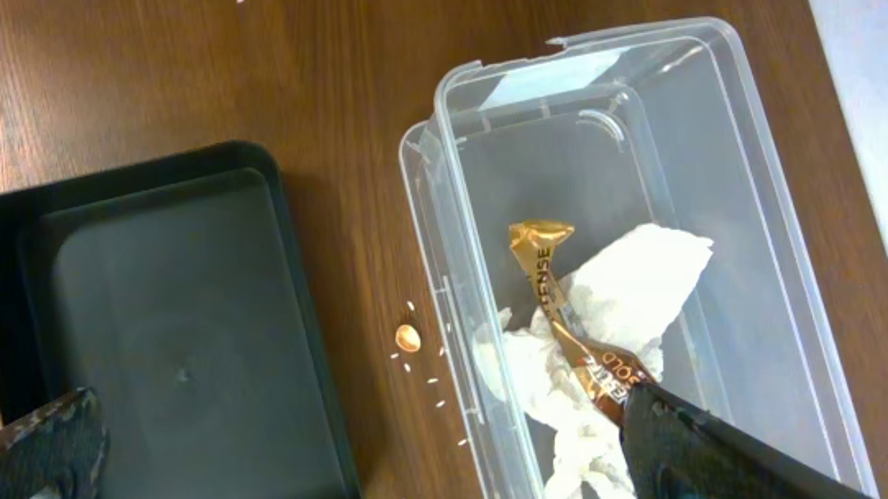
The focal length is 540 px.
- In the image, does the gold wrapper appear up or down from the black tray at column 135, row 265?
= down
- Tell me if the gripper is on the right or left side of the black tray at column 135, row 265 as shown in the photo.
= right
- In the direction the gripper is pointing, would moving 50 cm take the fingertips beyond the black tray at column 135, row 265? (yes/no)
= Yes
